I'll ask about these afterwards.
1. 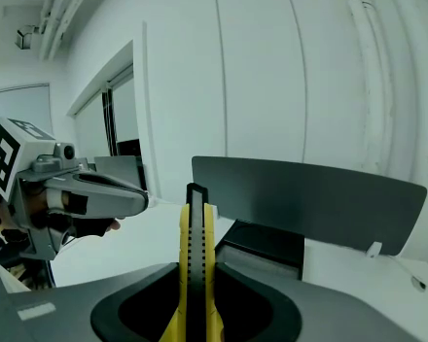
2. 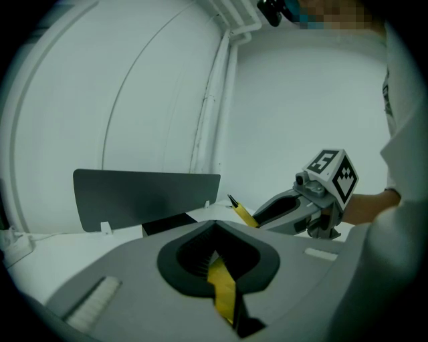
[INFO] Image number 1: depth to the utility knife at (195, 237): 11.4 cm
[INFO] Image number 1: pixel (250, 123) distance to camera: 56.5 cm
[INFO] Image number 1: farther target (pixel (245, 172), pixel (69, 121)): Pixel (69, 121)
